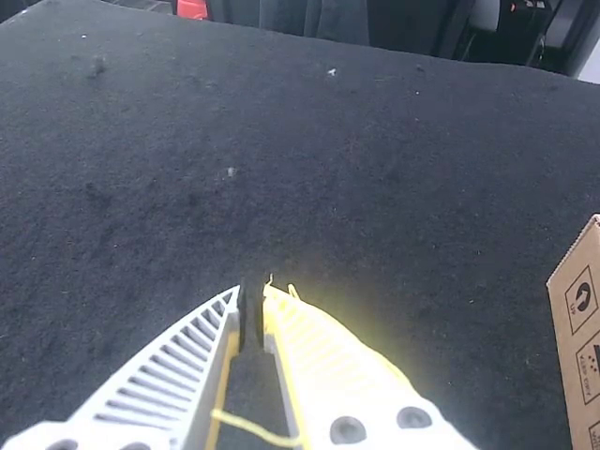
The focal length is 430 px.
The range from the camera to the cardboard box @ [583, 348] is 8.4in.
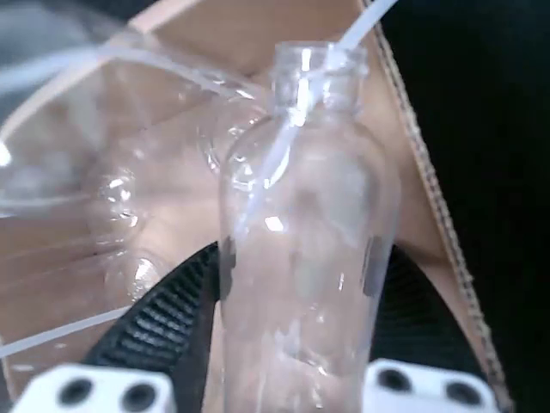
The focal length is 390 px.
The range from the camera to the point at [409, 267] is 4.4in.
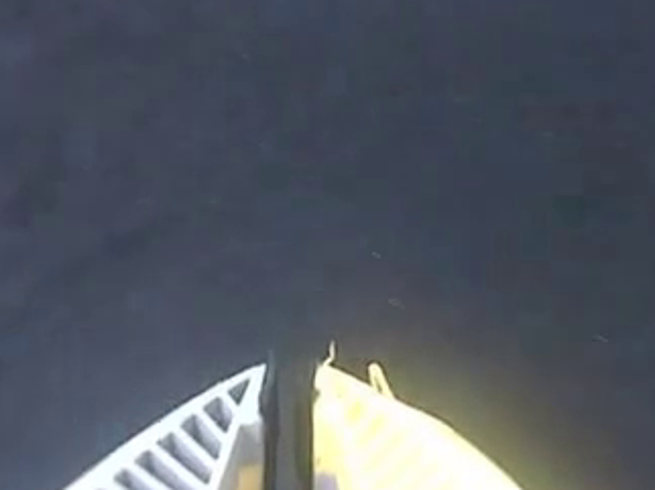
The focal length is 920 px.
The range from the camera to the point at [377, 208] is 8.5in.
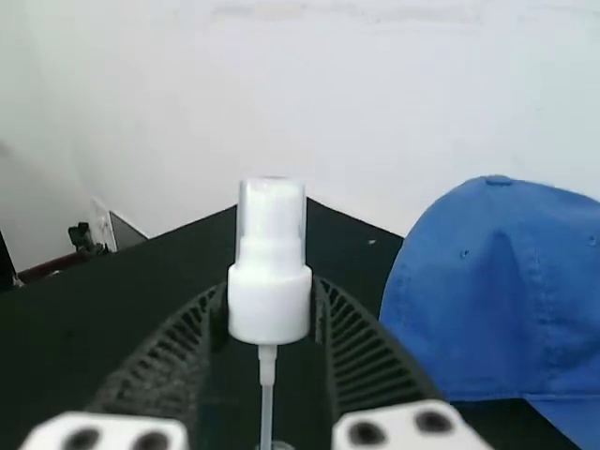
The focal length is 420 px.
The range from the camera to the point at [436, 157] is 16.3in.
